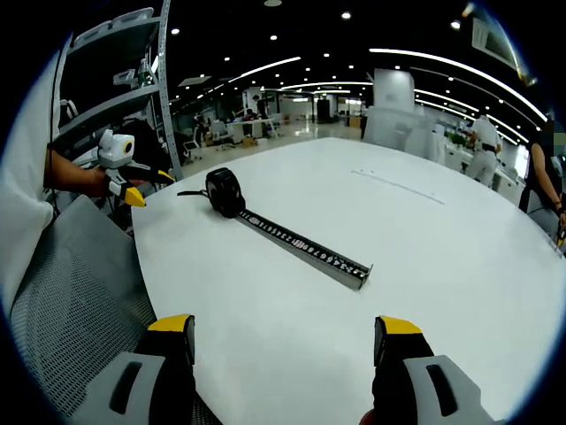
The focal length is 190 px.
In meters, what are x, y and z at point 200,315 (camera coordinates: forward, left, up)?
(0.178, 0.096, -0.104)

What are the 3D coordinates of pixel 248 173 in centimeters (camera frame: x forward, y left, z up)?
(56.5, 11.8, 15.6)

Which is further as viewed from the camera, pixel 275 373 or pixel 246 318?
pixel 246 318

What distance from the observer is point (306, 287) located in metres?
0.20

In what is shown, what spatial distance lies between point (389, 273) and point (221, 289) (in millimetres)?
209

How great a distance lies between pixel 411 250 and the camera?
23.0cm

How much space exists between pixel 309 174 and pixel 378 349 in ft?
1.58

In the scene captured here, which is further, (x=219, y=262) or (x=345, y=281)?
(x=219, y=262)

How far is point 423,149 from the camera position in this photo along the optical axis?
0.80 meters

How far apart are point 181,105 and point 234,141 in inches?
88.89

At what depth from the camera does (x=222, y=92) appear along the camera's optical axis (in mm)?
4576

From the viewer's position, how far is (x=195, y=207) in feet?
1.35

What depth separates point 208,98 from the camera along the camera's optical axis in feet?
14.69

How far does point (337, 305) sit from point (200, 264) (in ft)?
0.65

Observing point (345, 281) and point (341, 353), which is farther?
point (345, 281)

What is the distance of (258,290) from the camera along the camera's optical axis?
0.677 ft

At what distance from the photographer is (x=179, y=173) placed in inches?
40.14

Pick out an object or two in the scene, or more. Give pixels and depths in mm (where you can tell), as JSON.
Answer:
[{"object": "grey mesh chair", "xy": [80, 293]}, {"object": "case", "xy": [225, 191], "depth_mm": 329}]
